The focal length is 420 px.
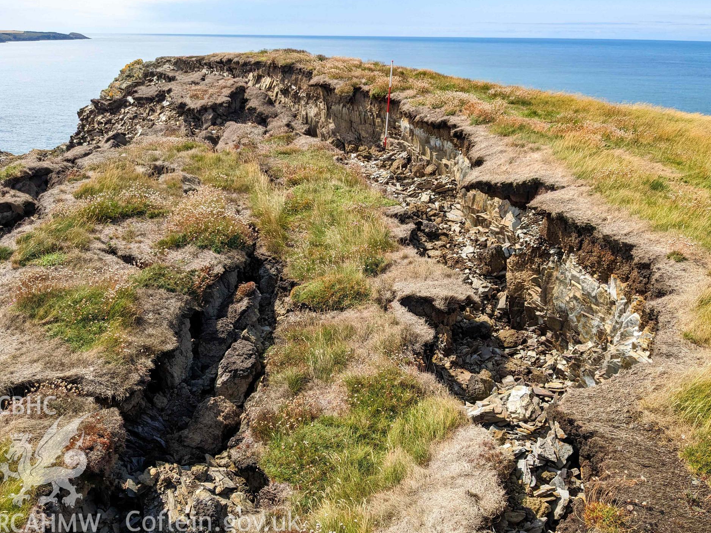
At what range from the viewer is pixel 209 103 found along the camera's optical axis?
90.3 feet

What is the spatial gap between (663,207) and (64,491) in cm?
1168

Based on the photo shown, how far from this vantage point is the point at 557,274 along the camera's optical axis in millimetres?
10204

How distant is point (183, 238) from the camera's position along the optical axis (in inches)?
426

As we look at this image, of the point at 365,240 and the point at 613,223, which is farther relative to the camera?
the point at 365,240

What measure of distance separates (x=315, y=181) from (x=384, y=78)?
1094 cm

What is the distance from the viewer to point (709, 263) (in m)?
7.59

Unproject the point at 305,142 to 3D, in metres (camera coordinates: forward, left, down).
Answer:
(20.98, 2.51, -6.19)

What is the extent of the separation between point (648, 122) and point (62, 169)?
22.3m

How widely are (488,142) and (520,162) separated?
2061mm

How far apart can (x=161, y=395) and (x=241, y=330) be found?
2.15 metres

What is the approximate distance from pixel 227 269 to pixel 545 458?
24.8ft

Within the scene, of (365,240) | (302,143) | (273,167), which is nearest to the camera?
(365,240)

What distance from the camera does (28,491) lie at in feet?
15.6

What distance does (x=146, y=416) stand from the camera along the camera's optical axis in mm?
6793

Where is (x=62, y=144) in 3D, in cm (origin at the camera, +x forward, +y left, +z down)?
(3363, 2353, -979)

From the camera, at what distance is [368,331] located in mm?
8145

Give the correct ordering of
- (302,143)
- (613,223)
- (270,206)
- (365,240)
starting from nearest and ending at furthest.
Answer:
(613,223) < (365,240) < (270,206) < (302,143)

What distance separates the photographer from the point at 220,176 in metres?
15.7

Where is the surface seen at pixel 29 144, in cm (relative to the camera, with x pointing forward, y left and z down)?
(3482, 2706, -1015)

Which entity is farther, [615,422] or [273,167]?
[273,167]

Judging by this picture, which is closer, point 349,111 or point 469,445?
point 469,445

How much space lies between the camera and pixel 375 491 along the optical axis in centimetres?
536
